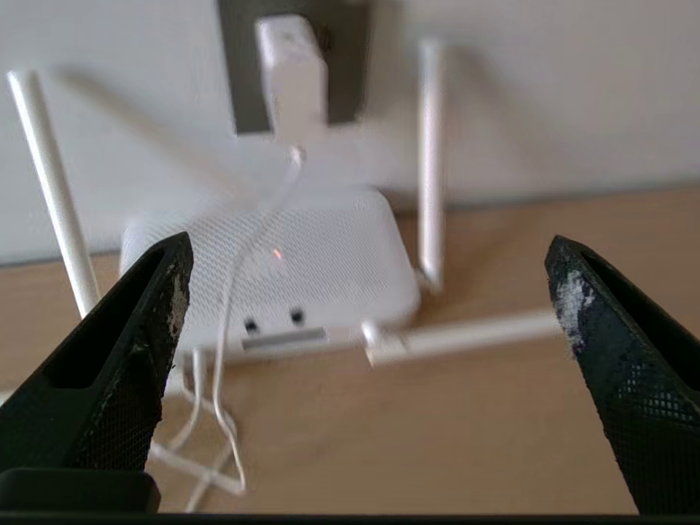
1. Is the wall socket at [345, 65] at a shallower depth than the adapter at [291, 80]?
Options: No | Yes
No
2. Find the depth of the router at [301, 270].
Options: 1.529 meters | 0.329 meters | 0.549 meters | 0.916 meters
0.329 meters
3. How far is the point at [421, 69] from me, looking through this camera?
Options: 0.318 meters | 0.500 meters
0.318 meters
